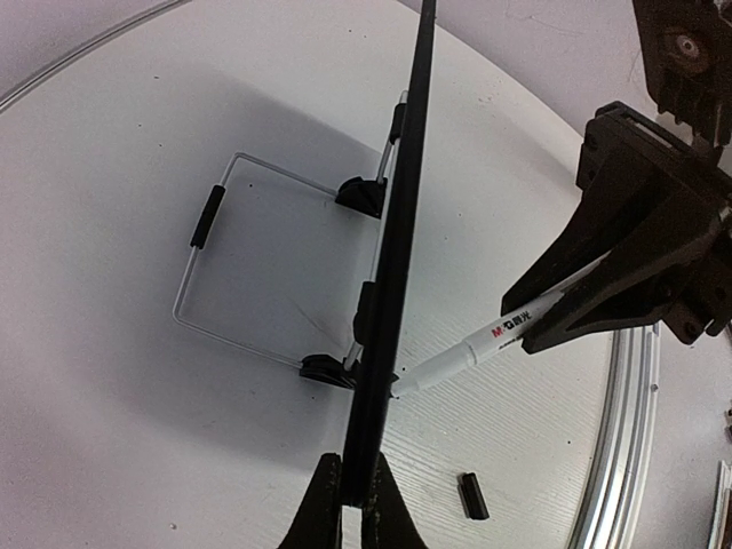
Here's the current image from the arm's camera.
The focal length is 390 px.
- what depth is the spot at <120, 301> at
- Looks like 9.6 in.
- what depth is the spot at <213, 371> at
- Looks like 9.8 in.
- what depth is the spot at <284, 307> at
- Looks like 11.3 in.
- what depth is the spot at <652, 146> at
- Looks like 4.6 in.
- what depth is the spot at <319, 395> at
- Looks like 10.5 in.
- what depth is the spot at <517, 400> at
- Looks like 12.7 in.
